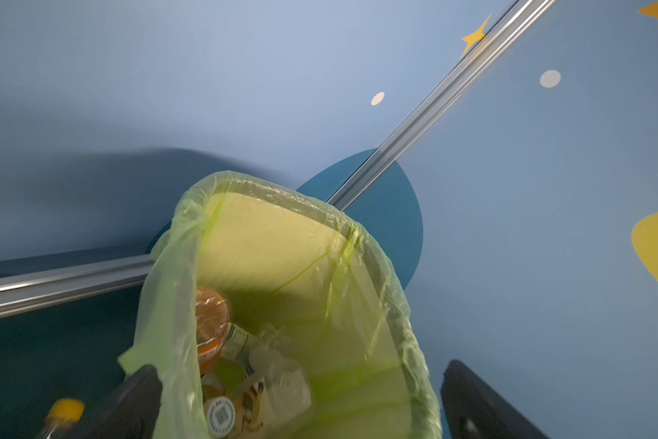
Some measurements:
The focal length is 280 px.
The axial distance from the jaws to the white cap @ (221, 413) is 10.4 centimetres.
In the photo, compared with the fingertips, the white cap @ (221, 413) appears lower.
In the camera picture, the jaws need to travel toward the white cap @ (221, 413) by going down.
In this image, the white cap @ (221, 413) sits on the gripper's left.
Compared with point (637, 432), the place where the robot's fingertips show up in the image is higher.
